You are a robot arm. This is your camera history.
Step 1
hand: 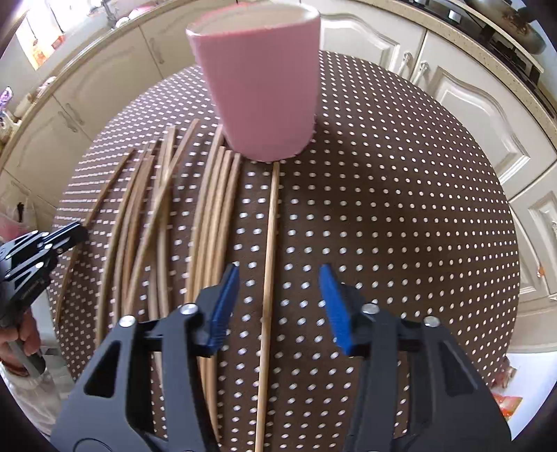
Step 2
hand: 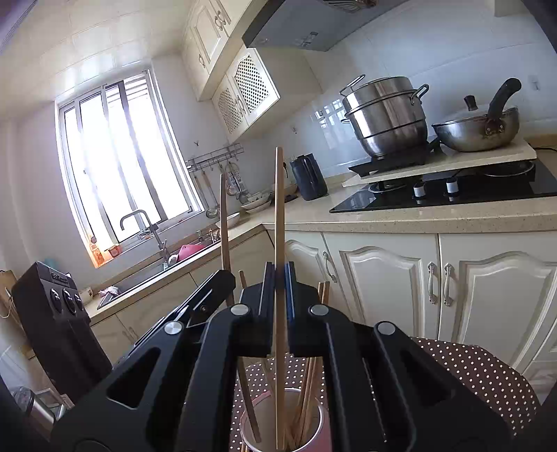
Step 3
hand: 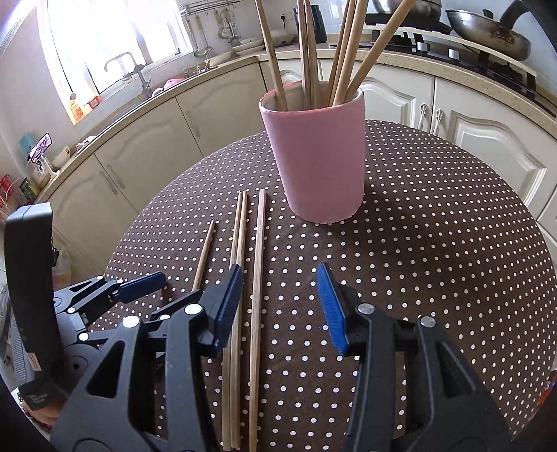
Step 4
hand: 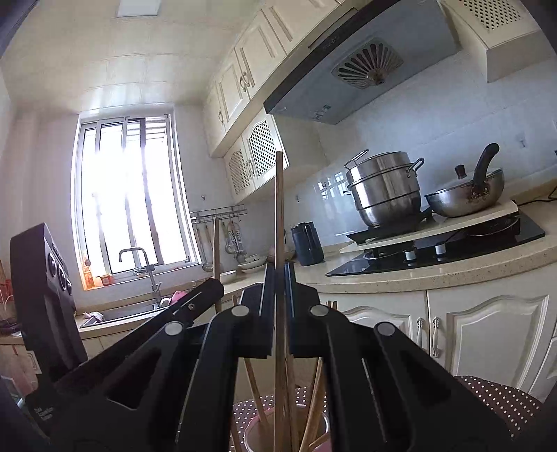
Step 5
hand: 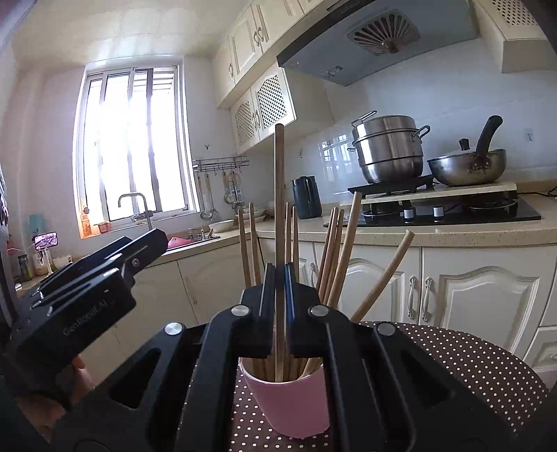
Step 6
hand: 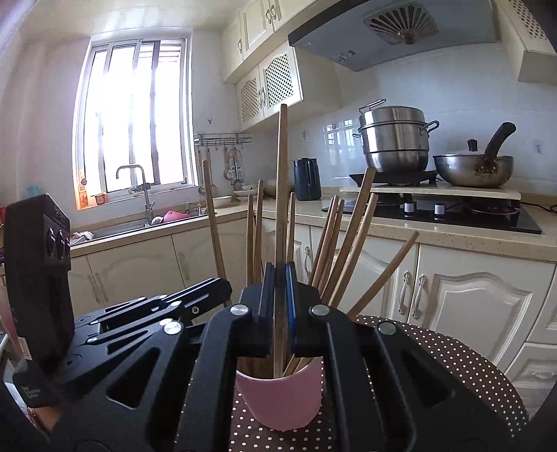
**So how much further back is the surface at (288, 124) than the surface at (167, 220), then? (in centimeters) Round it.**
About 49 centimetres.

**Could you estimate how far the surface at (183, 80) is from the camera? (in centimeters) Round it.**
About 134 centimetres.

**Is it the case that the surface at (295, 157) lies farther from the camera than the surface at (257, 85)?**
Yep.

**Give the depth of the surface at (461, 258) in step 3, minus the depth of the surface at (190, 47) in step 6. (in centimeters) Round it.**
-112 centimetres.

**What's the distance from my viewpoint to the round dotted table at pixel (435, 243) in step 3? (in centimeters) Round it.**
About 15 centimetres.

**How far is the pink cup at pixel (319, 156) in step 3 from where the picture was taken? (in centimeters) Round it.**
About 15 centimetres.

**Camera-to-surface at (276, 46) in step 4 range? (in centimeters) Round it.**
About 84 centimetres.

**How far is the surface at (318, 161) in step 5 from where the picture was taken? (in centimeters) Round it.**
About 144 centimetres.

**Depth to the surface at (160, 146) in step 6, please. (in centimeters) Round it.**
About 135 centimetres.

